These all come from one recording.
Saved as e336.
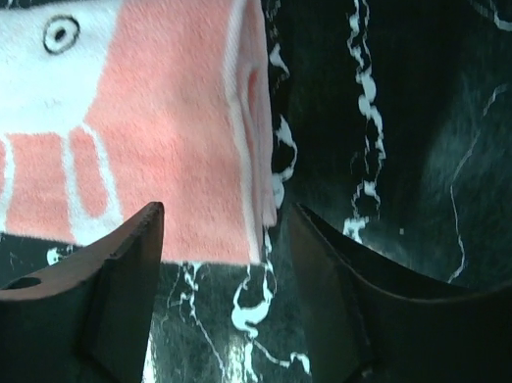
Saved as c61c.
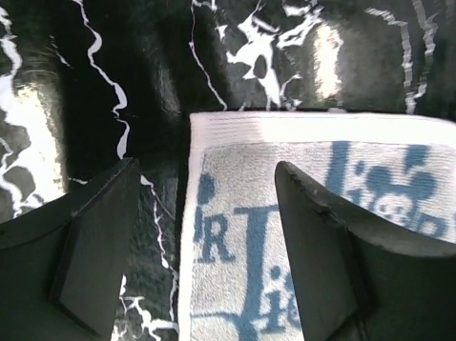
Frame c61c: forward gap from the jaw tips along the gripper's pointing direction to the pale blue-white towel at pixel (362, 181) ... 1.4 centimetres
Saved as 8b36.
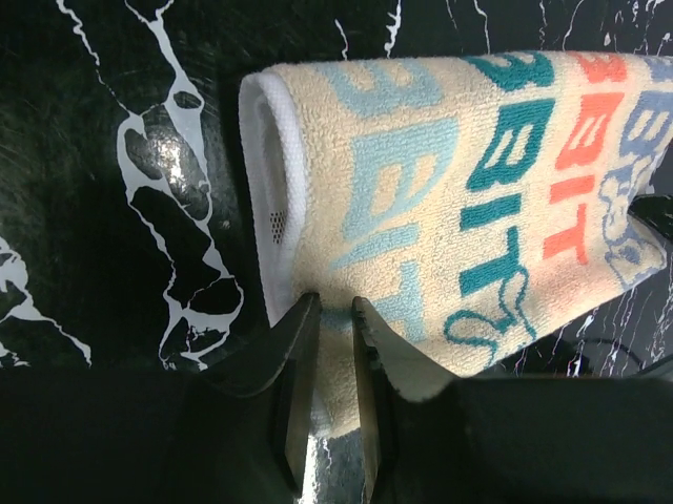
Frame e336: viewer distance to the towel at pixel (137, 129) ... 17.2 centimetres
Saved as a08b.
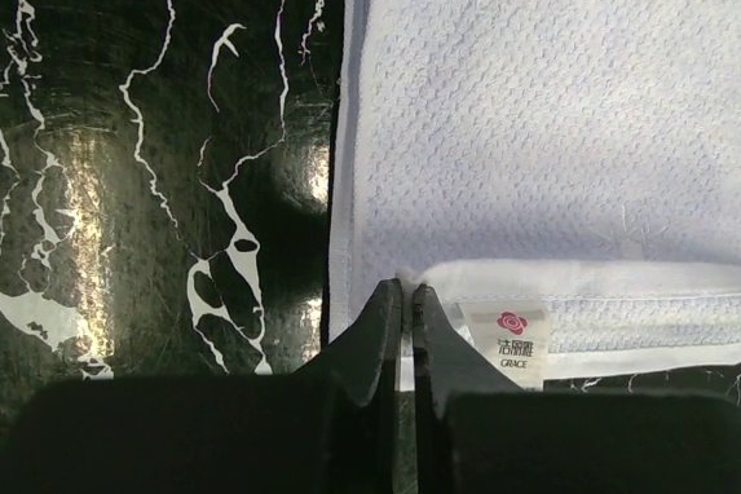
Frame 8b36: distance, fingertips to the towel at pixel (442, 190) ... 5.8 centimetres
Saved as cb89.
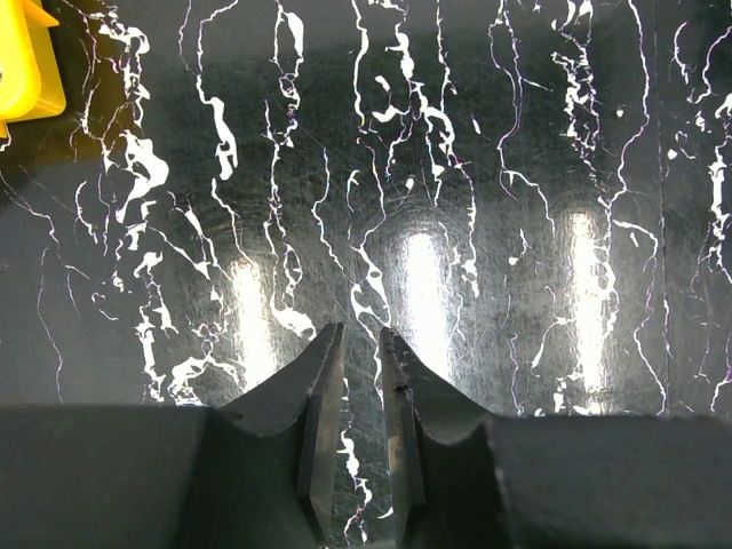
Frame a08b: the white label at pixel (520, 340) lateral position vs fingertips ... Right by 3.7 centimetres
